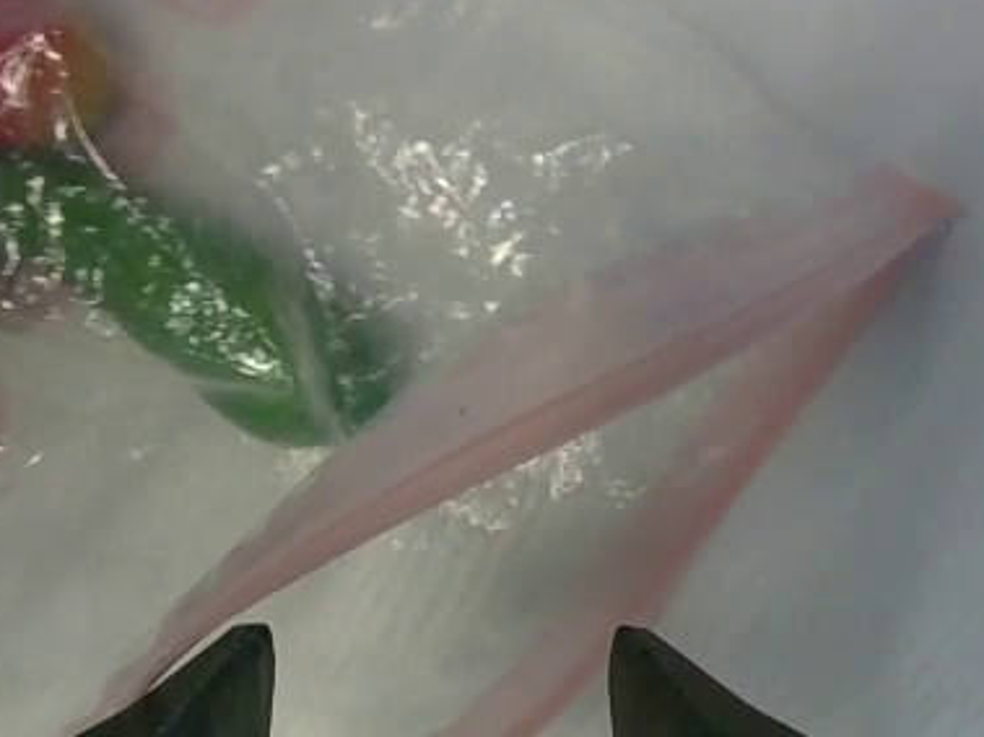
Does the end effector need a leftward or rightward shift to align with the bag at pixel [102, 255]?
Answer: left
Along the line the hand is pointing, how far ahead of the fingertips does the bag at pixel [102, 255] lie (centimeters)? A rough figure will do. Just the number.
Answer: 10
